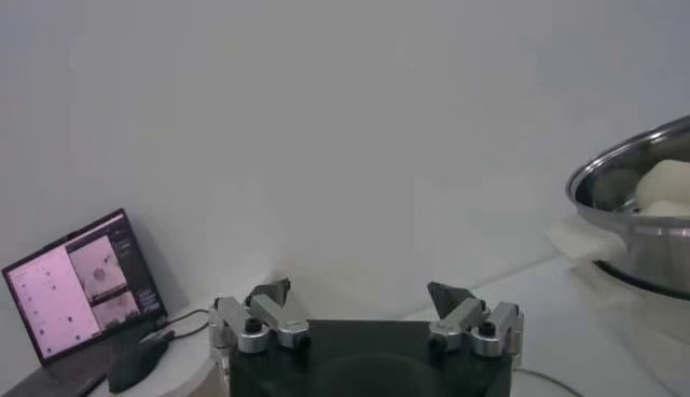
(1) Depth-wise, which is further back, the spot at pixel (176, 159) or the spot at pixel (633, 283)?
Options: the spot at pixel (176, 159) | the spot at pixel (633, 283)
Solution: the spot at pixel (176, 159)
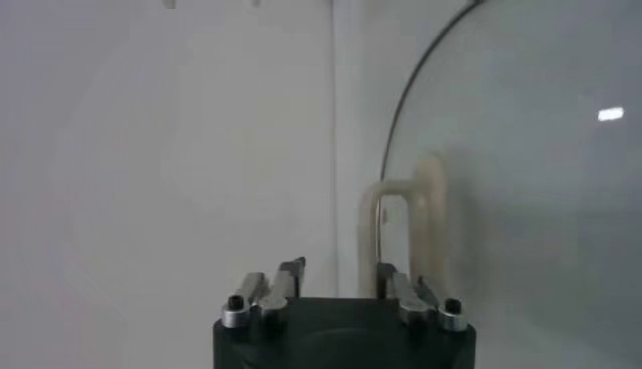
(2) Depth-wise, which is further back, the spot at pixel (562, 190) or the spot at pixel (198, 201)?
Options: the spot at pixel (198, 201) | the spot at pixel (562, 190)
Solution: the spot at pixel (198, 201)
